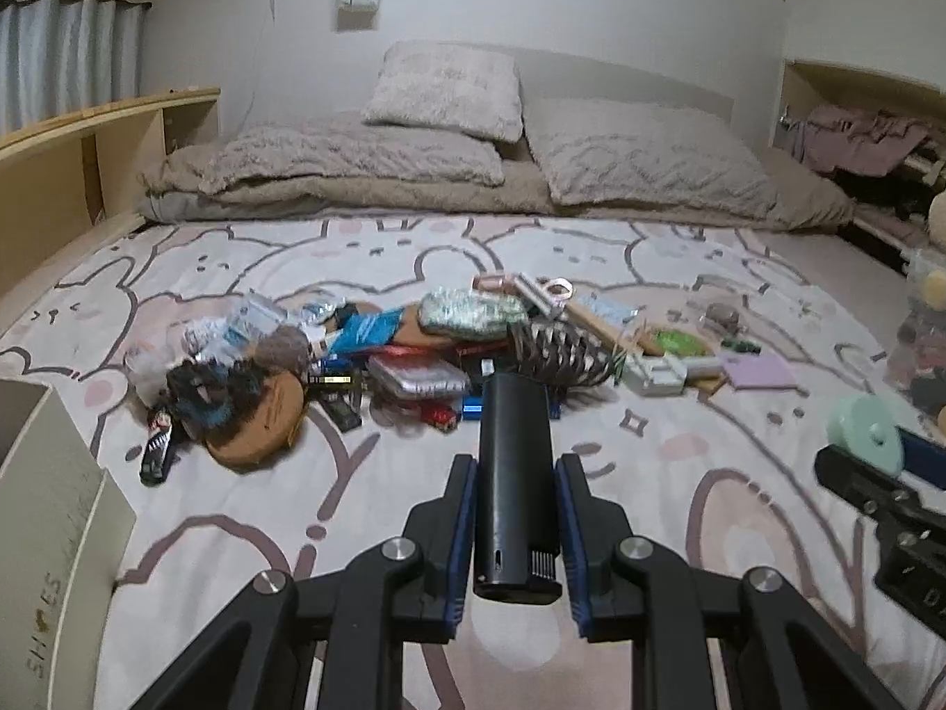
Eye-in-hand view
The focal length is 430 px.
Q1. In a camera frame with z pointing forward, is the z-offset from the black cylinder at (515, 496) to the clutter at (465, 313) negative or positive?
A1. positive

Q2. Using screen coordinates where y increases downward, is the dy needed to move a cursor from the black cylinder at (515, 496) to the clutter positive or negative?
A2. negative

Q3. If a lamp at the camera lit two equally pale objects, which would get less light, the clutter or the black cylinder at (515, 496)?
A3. the clutter

